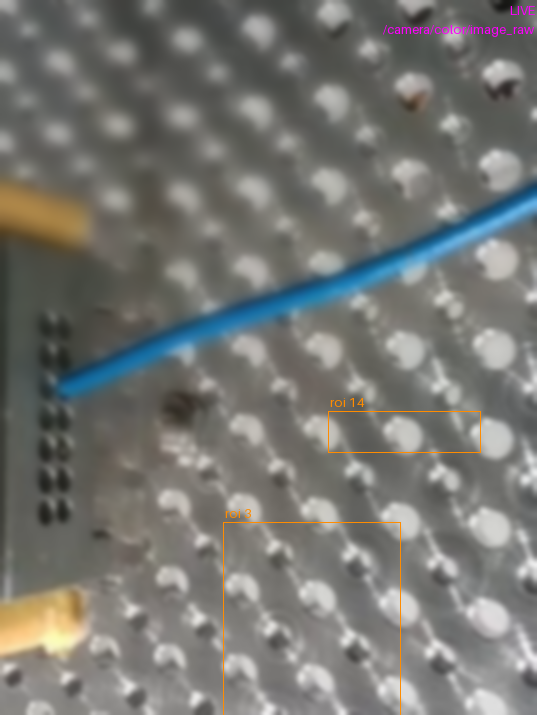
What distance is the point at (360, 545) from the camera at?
0.237 m

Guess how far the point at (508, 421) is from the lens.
0.226 m

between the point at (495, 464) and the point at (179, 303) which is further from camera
the point at (179, 303)

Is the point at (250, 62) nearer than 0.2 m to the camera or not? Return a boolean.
false

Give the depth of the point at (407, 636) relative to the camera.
0.231 m

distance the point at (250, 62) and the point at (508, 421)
0.110 m

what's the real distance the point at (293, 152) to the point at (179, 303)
0.047 m

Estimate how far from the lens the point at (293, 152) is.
0.253 m

